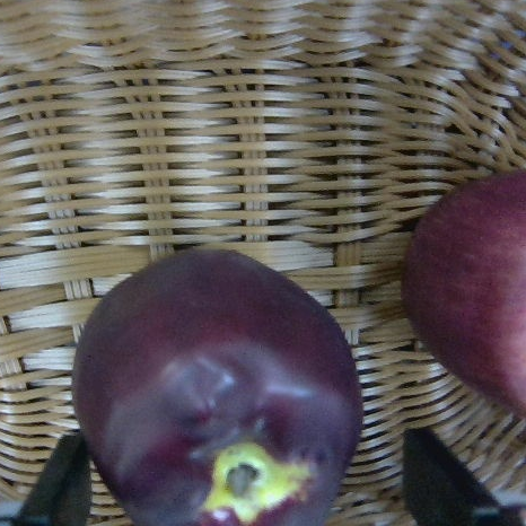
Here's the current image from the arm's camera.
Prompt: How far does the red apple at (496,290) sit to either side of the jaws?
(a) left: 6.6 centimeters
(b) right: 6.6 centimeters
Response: (b)

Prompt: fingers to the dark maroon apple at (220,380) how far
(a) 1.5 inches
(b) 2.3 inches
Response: (b)

